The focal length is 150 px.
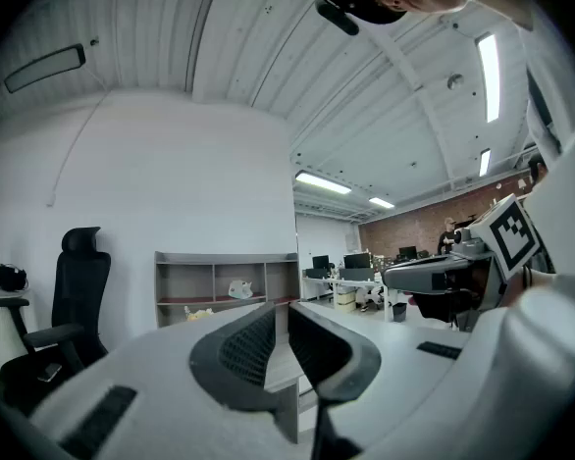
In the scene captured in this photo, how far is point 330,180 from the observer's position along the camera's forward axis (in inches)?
89.22

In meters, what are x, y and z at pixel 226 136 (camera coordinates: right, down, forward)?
(-0.512, -0.795, 1.079)

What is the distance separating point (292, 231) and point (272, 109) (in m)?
1.42

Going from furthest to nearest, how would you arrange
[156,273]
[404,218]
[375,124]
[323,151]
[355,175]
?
[404,218] → [355,175] → [323,151] → [375,124] → [156,273]

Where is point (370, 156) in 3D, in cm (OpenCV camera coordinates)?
(143.8, -126.8, 224.4)

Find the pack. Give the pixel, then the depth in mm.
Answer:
(241, 291), 770 mm

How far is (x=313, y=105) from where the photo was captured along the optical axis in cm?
137.8

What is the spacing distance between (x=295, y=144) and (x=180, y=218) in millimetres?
1853

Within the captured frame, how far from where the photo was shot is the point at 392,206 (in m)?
3.70

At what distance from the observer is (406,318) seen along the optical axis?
2.01 metres

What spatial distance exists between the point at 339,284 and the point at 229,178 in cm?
302.9

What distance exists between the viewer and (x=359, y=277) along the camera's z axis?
2.62 m

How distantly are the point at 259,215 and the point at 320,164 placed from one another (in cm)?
192.8

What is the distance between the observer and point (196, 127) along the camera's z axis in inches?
37.61

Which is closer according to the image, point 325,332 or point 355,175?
point 325,332

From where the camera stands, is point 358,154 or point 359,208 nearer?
point 358,154

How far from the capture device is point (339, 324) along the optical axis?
0.222ft

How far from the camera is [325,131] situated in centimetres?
176.1
